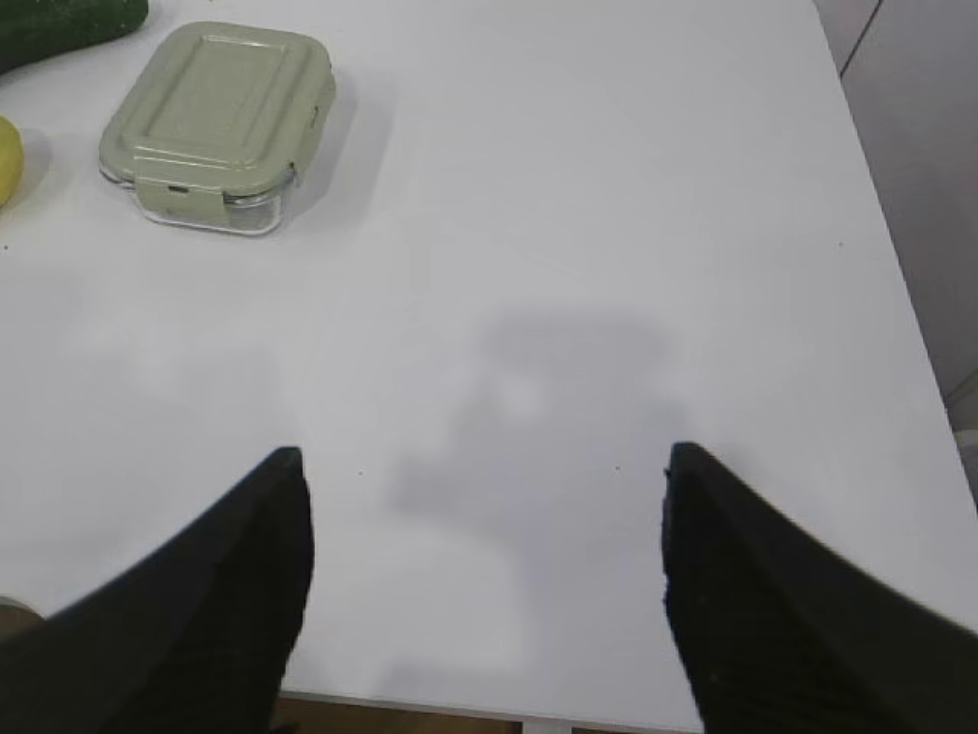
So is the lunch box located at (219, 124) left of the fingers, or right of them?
left
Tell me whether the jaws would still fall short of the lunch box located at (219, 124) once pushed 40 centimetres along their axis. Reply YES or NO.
NO
